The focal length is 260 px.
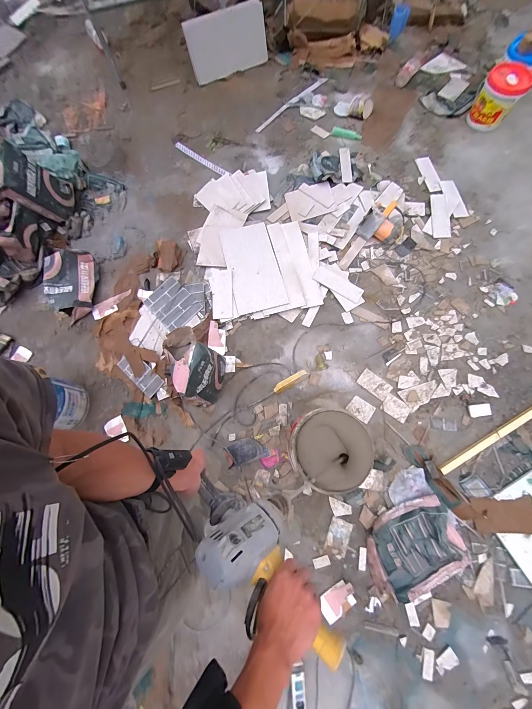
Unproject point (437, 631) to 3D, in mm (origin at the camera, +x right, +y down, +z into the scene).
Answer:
(738, 1194, 1138)

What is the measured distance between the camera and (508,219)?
164.4 centimetres

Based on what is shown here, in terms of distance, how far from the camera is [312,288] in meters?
1.573

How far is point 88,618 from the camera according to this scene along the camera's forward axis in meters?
0.241

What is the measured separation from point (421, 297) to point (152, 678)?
230.2 cm

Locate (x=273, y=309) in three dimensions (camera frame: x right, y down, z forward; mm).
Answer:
(46, -265, 1538)

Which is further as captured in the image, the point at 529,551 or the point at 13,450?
the point at 529,551

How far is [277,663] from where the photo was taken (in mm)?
353

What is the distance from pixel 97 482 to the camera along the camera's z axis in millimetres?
374

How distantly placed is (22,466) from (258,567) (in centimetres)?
42.5

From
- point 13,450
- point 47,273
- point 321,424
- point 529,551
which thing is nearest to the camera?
point 13,450

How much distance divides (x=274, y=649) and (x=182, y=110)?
2.869 metres

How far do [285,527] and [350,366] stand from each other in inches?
34.17

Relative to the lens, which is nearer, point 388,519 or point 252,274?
point 388,519

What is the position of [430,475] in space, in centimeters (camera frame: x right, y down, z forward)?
(79.9, 59.0, 128.4)

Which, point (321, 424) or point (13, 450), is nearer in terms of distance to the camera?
point (13, 450)

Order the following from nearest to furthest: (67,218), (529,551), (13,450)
(13,450), (529,551), (67,218)

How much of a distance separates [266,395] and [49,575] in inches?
48.25

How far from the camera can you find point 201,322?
1549 millimetres

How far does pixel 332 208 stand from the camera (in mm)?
1683

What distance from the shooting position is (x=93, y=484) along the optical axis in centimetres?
37.1

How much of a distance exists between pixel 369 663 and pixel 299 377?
126.0 centimetres

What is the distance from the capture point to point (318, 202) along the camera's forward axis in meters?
1.698
